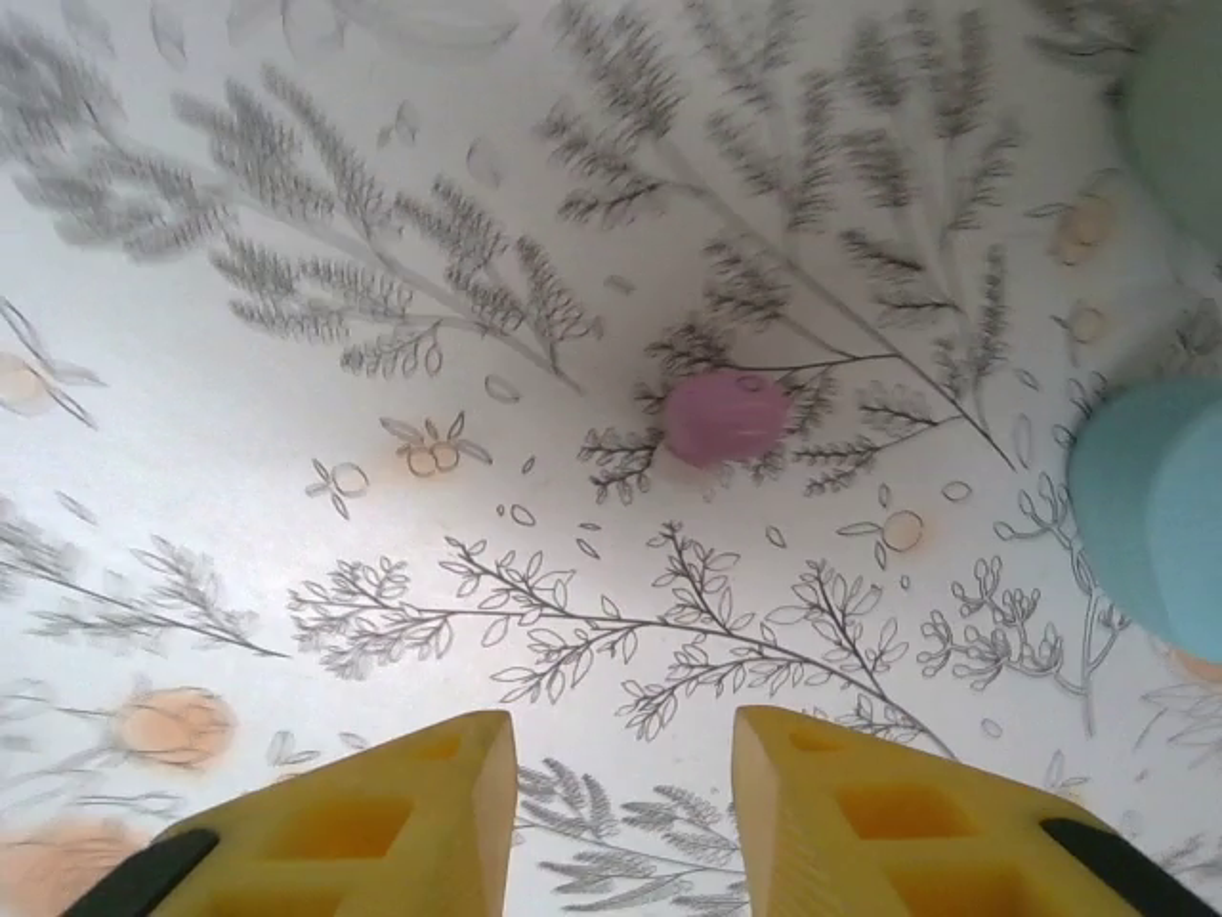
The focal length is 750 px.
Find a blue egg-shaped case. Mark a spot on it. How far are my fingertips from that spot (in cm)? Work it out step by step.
Where the fingertips would meet: at (626, 742), depth: about 9.3 cm
Blue egg-shaped case: at (1156, 507), depth: about 13.6 cm
Forward = object depth - fingertip depth = 13.6 - 9.3 = 4.3 cm
Right of the fingertips: about 9.9 cm
Down from the fingertips: about -2.6 cm
Total distance = sqrt(forward^2 + right^2 + down^2) = sqrt(4.3^2 + 9.9^2 + (-2.6)^2) = 11.1 cm
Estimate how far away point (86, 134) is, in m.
0.11
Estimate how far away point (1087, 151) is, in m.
0.14
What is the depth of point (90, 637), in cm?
12.8
